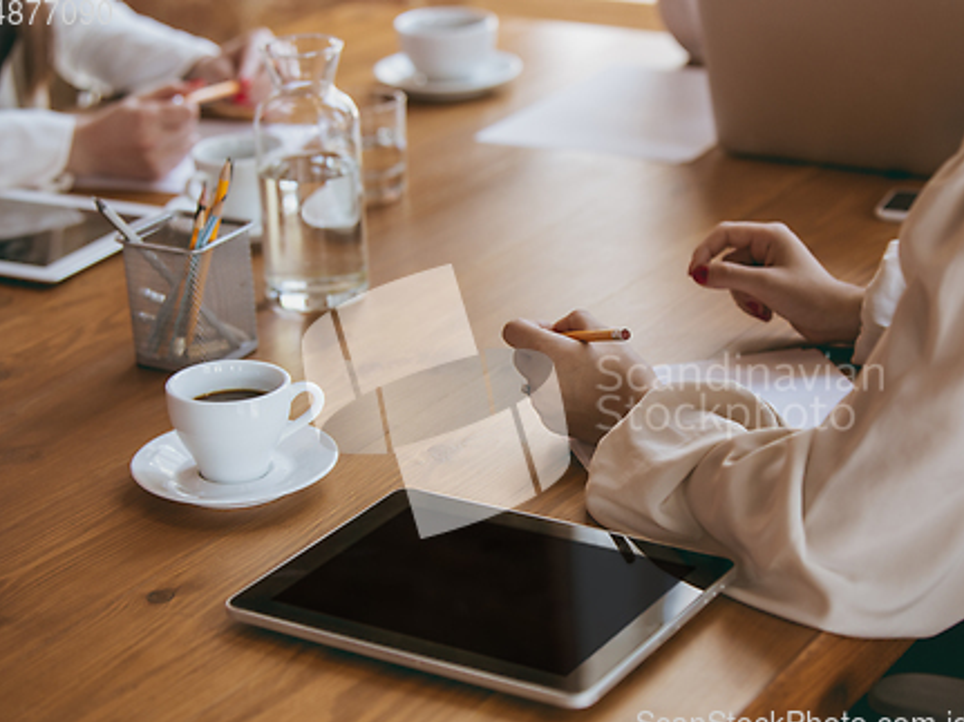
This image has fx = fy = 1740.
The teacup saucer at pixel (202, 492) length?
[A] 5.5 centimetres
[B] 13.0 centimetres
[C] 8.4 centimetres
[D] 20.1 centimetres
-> B
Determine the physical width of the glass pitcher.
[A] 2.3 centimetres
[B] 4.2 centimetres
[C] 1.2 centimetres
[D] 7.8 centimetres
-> D
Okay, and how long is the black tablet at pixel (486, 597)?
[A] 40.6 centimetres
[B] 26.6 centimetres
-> B
